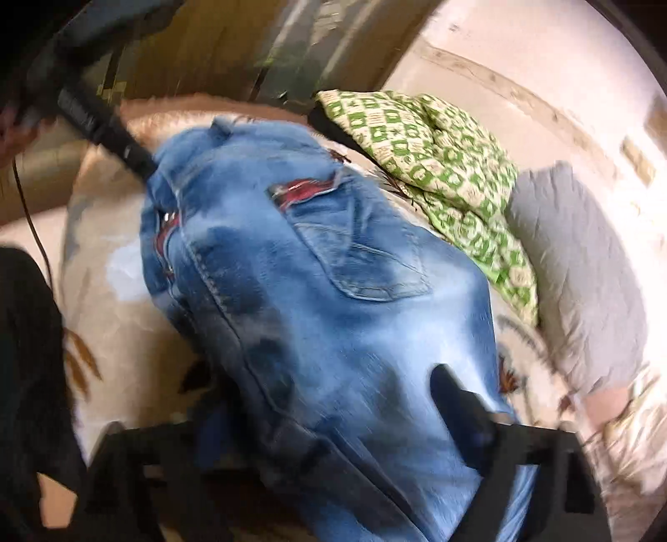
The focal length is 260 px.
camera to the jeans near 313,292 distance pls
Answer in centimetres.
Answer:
12.6cm
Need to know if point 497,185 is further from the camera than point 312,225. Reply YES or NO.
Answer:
YES
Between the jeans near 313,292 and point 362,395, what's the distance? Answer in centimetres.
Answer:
5.6cm
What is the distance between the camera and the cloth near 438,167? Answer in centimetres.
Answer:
41.7cm
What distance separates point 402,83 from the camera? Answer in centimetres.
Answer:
85.4cm
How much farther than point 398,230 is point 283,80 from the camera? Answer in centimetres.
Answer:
48.7cm
